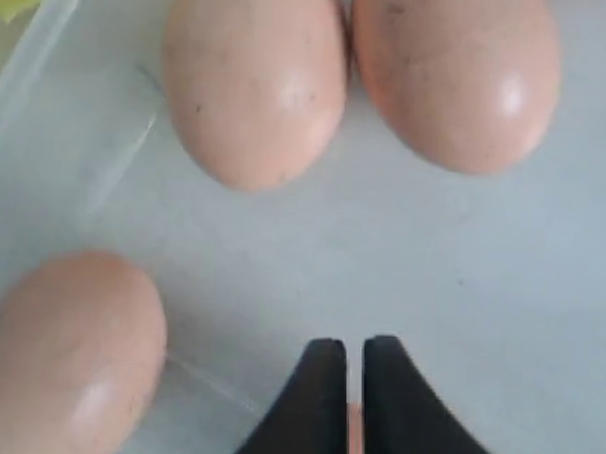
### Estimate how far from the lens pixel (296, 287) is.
18.8 cm

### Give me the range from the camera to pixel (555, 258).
17.8 cm

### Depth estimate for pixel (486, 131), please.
13.8 cm

